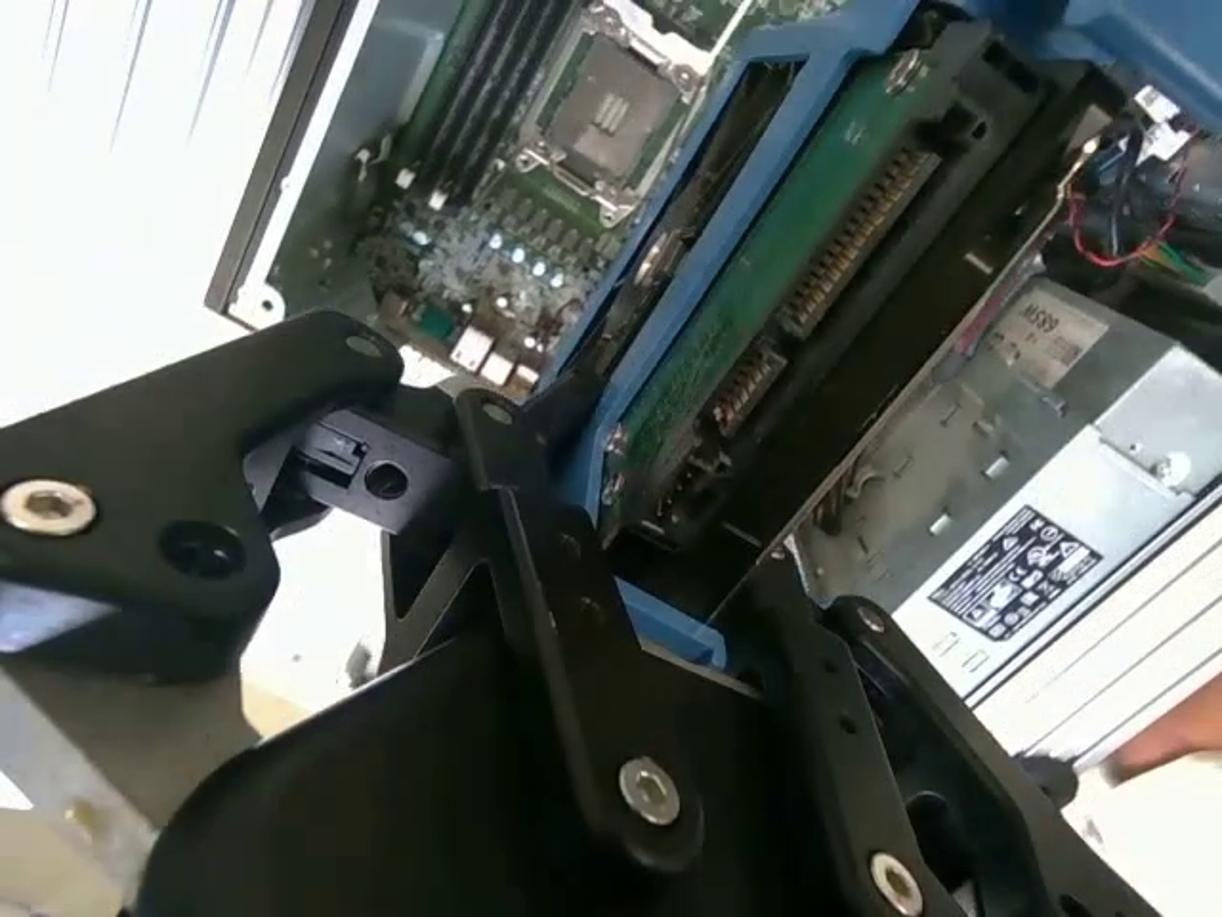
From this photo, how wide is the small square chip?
Approximately 5.1 cm
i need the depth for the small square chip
Approximately 41.3 cm
